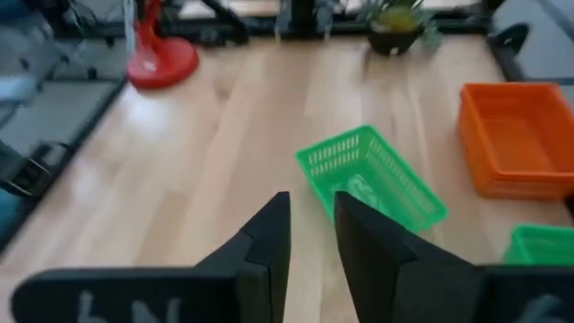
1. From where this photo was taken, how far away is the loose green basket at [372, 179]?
0.394 metres
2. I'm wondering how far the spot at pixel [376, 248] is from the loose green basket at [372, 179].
0.337 metres
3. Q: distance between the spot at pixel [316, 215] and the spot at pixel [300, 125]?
0.165 metres
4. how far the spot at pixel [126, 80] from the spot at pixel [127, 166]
0.241 metres
